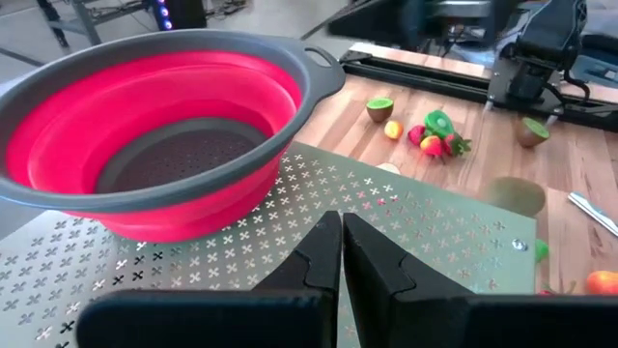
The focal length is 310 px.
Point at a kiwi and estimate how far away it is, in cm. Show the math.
Location: (380, 105)
Edge pixels: (367, 110), (392, 110)
Size in pixels = 392 - 367 = 25 px
True size: about 4.4 cm
Depth = focal length * true size / size in pixels = 310 * 4.4 / 25 = 54.6 cm
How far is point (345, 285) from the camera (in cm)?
18.5
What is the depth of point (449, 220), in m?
0.219
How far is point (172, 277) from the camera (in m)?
0.189
